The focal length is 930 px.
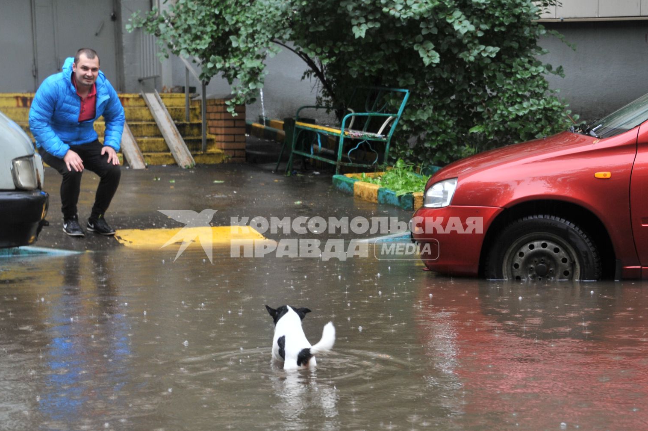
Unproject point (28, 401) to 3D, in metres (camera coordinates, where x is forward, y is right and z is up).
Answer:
(4.35, -1.40, -0.88)

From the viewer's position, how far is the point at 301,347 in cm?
476

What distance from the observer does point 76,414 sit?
417cm

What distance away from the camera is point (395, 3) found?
474 inches

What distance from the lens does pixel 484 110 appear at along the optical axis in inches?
509

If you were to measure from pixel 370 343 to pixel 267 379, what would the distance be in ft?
2.92

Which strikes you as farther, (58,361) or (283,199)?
(283,199)

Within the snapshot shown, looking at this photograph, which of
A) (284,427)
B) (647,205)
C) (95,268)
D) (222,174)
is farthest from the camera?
(222,174)

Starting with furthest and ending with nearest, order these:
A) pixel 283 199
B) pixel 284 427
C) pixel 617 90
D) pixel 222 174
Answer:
pixel 617 90, pixel 222 174, pixel 283 199, pixel 284 427

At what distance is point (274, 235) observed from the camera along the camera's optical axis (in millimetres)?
9417

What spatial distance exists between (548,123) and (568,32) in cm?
570

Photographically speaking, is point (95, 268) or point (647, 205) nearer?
point (647, 205)

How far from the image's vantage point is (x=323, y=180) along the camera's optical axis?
539 inches

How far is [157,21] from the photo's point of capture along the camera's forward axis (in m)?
13.9

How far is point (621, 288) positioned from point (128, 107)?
35.8ft

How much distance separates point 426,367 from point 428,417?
0.79 meters

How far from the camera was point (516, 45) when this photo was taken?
42.0 ft

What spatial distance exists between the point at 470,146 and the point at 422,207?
6.40 meters

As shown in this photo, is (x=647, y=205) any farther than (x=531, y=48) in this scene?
No

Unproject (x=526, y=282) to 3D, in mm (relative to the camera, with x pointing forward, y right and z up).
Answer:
(6928, 1512, -503)

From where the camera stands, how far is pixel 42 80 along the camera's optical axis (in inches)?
663

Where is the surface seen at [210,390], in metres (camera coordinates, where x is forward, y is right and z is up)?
(4.52, -0.55, -0.85)

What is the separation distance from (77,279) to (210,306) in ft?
5.13
